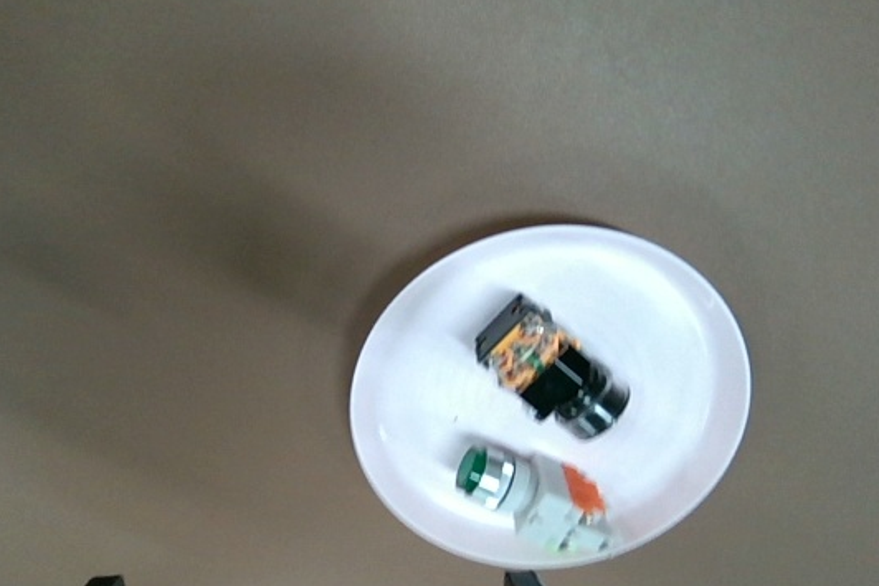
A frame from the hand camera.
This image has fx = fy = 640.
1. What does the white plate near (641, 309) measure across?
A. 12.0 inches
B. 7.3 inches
B
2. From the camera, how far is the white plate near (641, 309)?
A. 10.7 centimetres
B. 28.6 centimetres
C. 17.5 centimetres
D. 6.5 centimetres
B
